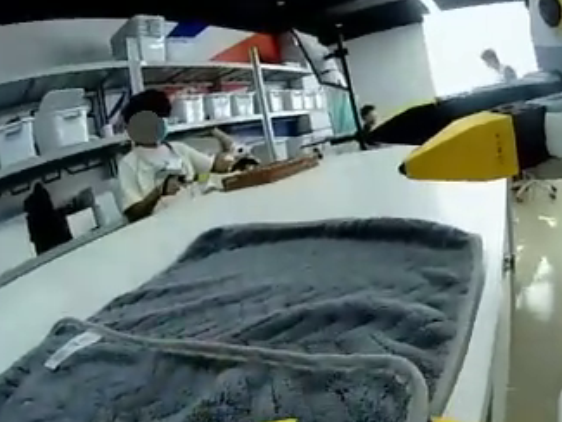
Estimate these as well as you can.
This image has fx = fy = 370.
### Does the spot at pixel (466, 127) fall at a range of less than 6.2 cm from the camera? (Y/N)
N

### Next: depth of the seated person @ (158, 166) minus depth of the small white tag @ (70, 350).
About 144.1 cm

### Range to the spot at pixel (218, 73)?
About 356.2 cm

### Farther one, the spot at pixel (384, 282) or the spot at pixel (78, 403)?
The spot at pixel (384, 282)

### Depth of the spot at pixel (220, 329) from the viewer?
About 22.7 cm

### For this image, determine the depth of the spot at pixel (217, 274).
About 34.7 cm

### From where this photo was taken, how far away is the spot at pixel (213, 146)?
About 371.7 cm

